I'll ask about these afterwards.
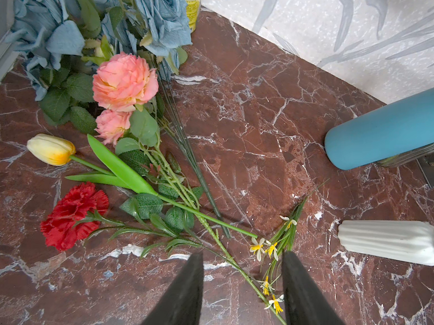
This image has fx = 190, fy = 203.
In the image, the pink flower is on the left.
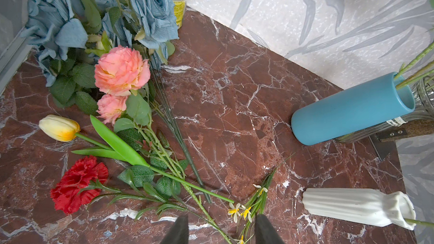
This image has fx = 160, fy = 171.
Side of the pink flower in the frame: left.
